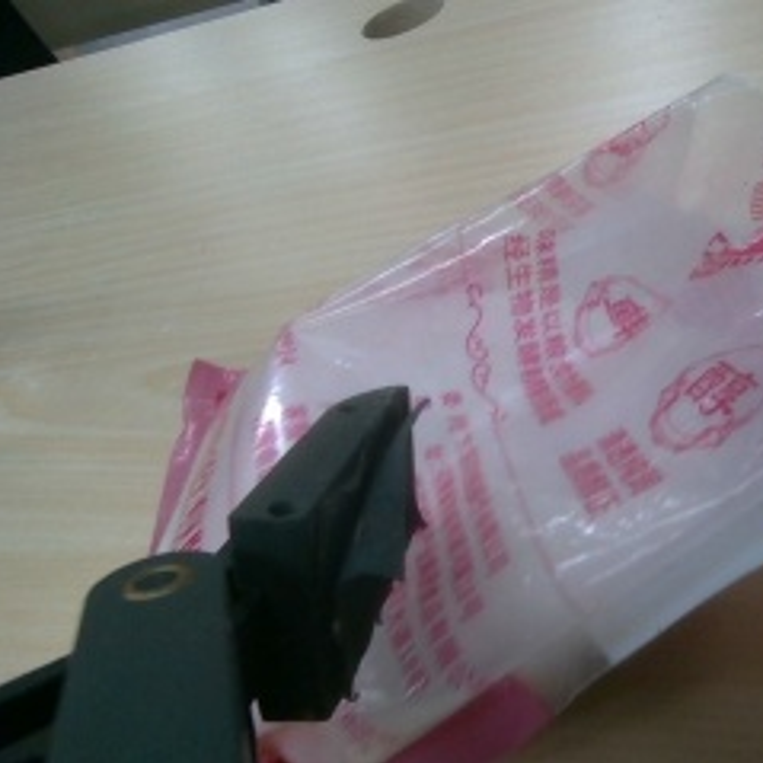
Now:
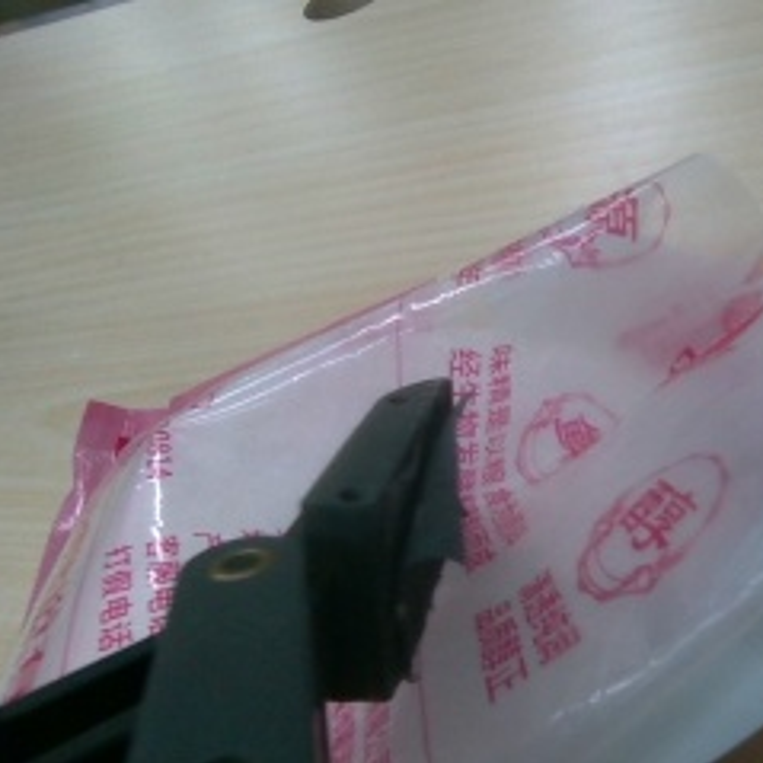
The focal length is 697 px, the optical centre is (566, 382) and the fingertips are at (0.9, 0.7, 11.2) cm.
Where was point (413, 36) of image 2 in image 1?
[465, 51]
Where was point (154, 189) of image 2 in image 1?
[230, 187]
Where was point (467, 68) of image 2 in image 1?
[516, 79]
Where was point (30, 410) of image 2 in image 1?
[129, 374]
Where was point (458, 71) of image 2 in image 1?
[507, 82]
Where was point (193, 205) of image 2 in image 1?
[266, 200]
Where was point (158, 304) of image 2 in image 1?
[240, 284]
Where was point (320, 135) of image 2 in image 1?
[383, 139]
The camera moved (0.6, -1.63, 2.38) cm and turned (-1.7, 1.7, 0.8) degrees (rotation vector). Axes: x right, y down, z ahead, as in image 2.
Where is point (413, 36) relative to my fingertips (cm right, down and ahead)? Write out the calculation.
Match in image 1: (465, 51)
Lens distortion: small
Corrected for the turn = (465, 51) rotated by (1.7, -1.7, -0.8) degrees = (437, 25)
Disparity in x = 437 - 413 = 24 px
Pixels from centre = 437 - 566 = -129 px
Depth = (focal length · move right - pixels from centre · move ahead) / disparity = (697 · 0.6 - (-129) · 2.38) / 24 = (418.2 - (-307.02)) / 24 = 725.22 / 24 = 30.2 cm
Right of the camera = (x - centre x) · depth / focal length = (413 - 566) · 30.2 / 697 = -6.6 cm
Down from the camera = (y - centre y) · depth / focal length = (36 - 382) · 30.2 / 697 = -15.0 cm
Offset = (right, down, depth) - fingertips = (-6.6, -15.0, 30.2) - (0.9, 0.7, 11.2) = (-7.5, -15.7, 19.0) cm
Would the fingertips close on that exact spot? no
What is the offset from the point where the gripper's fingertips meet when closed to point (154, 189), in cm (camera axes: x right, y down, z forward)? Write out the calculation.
Match in image 1: (230, 187)
Lens distortion: small
Corrected for the turn = (230, 187) rotated by (1.7, -1.7, -0.8) degrees = (198, 166)
Disparity in x = 198 - 154 = 44 px
Pixels from centre = 198 - 566 = -368 px
Depth = (focal length · move right - pixels from centre · move ahead) / disparity = (697 · 0.6 - (-368) · 2.38) / 44 = (418.2 - (-875.84)) / 44 = 1294.04 / 44 = 29.4 cm
Right of the camera ≈ -17.6 cm
Down from the camera ≈ -8.2 cm
Offset = (right, down, depth) - fingertips = (-17.6, -8.2, 29.4) - (0.9, 0.7, 11.2) = (-18.5, -8.9, 18.2) cm
Would the fingertips close on that exact spot? no
